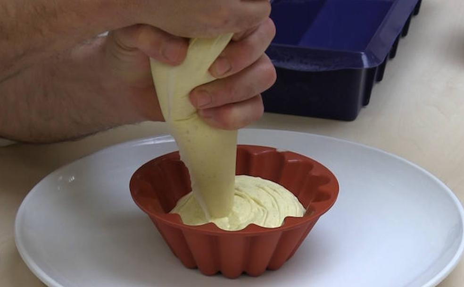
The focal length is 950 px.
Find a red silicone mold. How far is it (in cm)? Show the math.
Pixel: (247, 240)
Opposite edges: (149, 216), (332, 205)
Size in the image = sqrt((332 - 149)**2 + (216 - 205)**2) = 183 px
Physical size ~ 10.6 cm
Depth = focal length * physical size / size in the image = 950 * 10.6 / 183 = 55.0 cm
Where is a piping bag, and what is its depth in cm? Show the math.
Pixel: (192, 128)
Opposite edges: (191, 39), (218, 216)
Size in the image = sqrt((218 - 191)**2 + (216 - 39)**2) = 179 px
Physical size ~ 10.4 cm
Depth = focal length * physical size / size in the image = 950 * 10.4 / 179 = 55.2 cm
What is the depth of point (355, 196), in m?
0.623
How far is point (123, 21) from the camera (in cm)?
51.1
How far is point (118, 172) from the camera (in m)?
0.647
